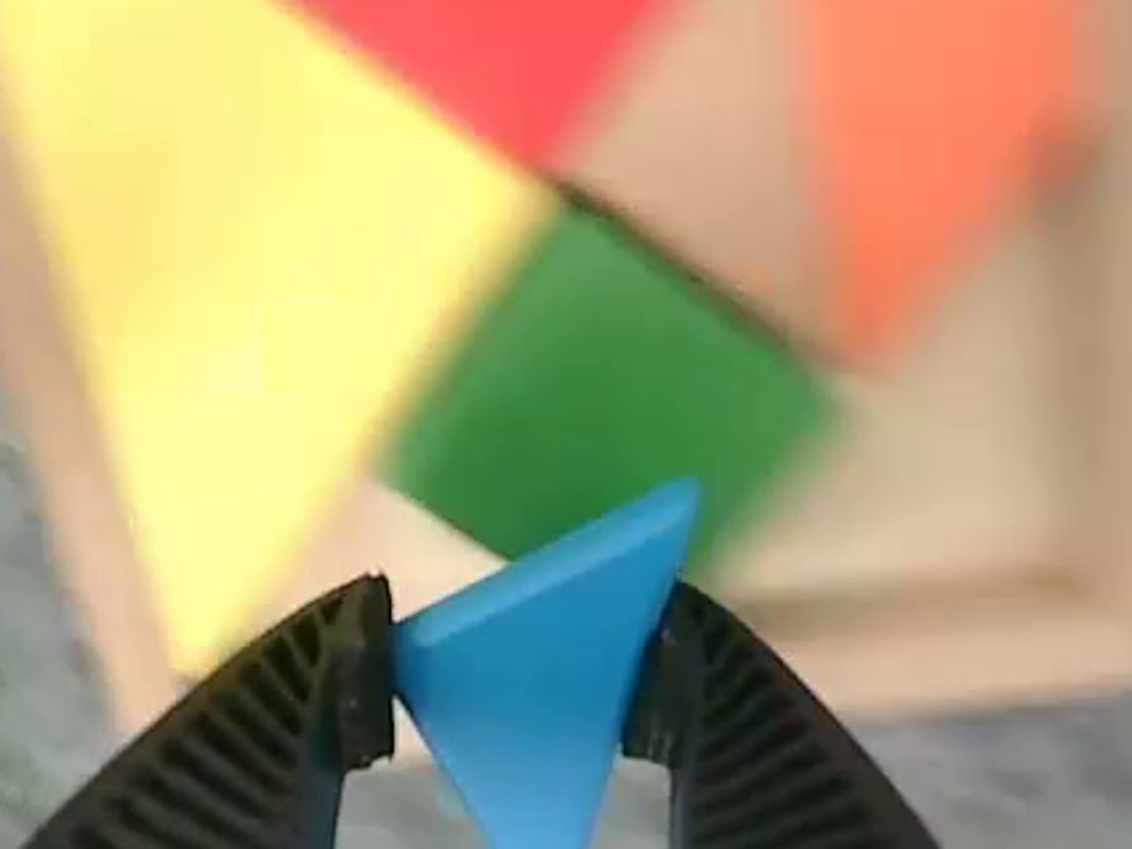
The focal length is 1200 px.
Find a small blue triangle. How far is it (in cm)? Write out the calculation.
Pixel: (534, 717)
Edge pixels: (398, 632), (626, 708)
Apparent span = sqrt((626 - 398)^2 + (708 - 632)^2) = 240 px
True span ≈ 2.4 cm
Distance = focal length * true span / apparent span = 1200 * 2.4 / 240 = 12.0 cm
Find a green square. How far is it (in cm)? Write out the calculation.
Pixel: (613, 368)
Edge pixels: (471, 329), (746, 517)
Apparent span = sqrt((746 - 471)^2 + (517 - 329)^2) = 333 px
True span ≈ 3.9 cm
Distance = focal length * true span / apparent span = 1200 * 3.9 / 333 = 14.1 cm
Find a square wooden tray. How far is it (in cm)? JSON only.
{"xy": [994, 653], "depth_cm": 14.7}
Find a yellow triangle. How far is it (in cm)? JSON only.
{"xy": [225, 278], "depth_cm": 13.3}
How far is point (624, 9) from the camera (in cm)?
12.1
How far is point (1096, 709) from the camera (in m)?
0.150
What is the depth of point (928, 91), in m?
0.124
